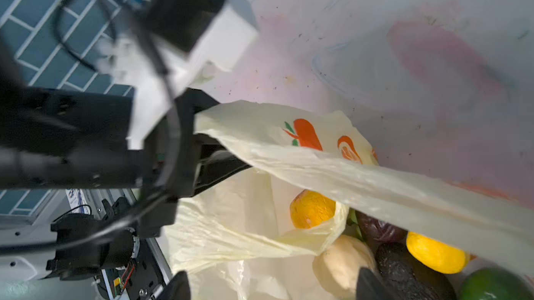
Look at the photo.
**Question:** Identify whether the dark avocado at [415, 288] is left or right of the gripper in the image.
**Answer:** right

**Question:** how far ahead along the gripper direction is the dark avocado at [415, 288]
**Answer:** 10.3 centimetres

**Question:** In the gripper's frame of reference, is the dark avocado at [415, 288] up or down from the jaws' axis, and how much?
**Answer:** 15.9 centimetres down

